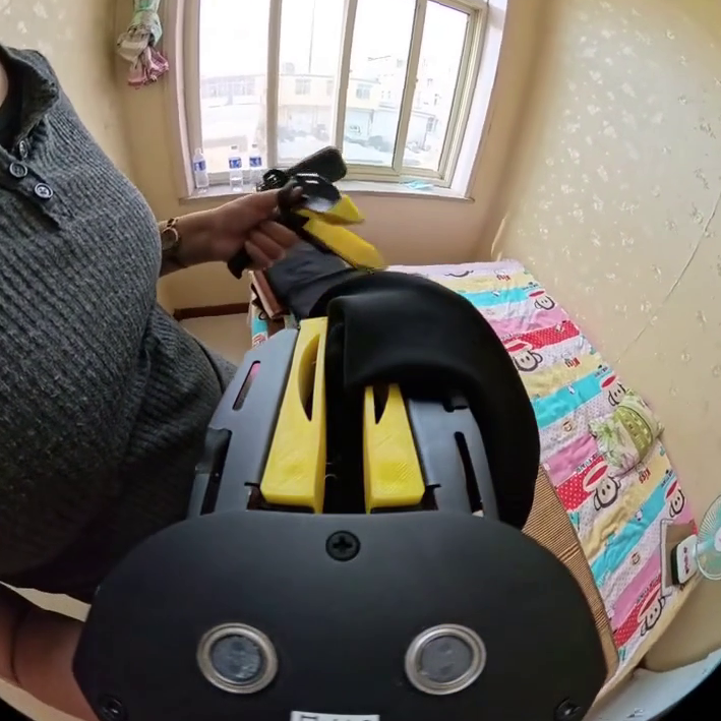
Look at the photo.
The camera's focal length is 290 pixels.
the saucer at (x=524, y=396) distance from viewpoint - saucer not visible
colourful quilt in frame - YES
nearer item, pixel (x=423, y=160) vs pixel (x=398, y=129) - pixel (x=398, y=129)
